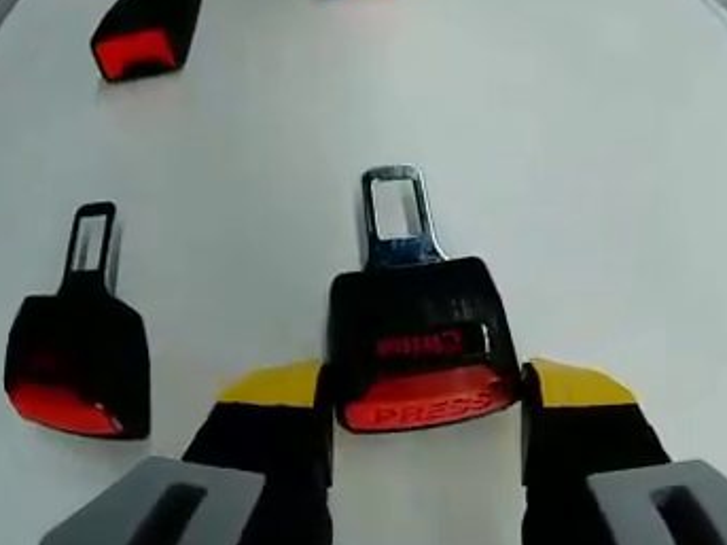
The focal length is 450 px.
(1) Depth order question: does the point at x=208, y=98 come after the point at x=130, y=427 going away from the camera?
Options: Yes | No
Solution: Yes
(2) the depth at the point at x=605, y=308?
Options: 139 mm | 85 mm
Solution: 139 mm
(3) I want to know how far the point at x=414, y=166 is from the camera.
Options: 167 mm | 112 mm
Solution: 167 mm
(4) What's the length of the vector from the point at x=414, y=166 to the point at x=605, y=308?
Options: 330 mm | 171 mm | 88 mm
Solution: 88 mm
(5) Range to the point at x=77, y=136?
Options: 309 mm | 510 mm | 842 mm | 187 mm
Solution: 187 mm
(6) Give me the direct distance from the point at x=668, y=83 to the point at x=325, y=136.
Options: 312 mm | 178 mm
Solution: 178 mm
